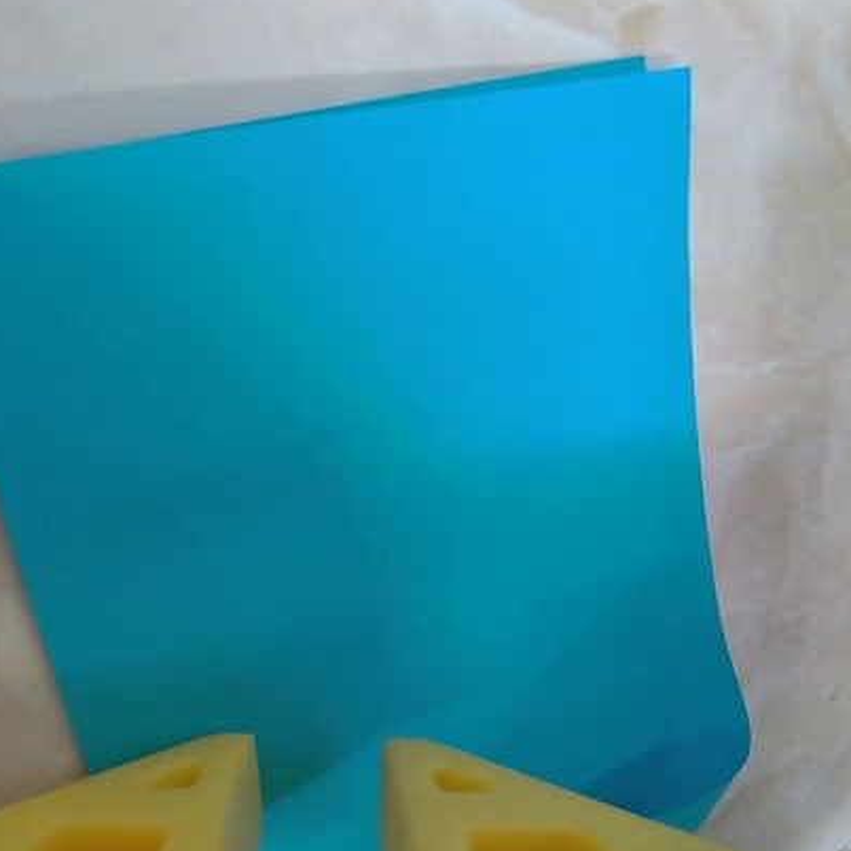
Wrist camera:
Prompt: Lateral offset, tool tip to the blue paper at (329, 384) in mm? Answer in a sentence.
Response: I'd say 1 millimeter to the right.

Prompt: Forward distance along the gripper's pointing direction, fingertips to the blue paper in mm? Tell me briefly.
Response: 16 millimeters from the fingertips.

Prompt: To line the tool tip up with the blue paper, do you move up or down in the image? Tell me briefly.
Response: Up, as the camera sees it.

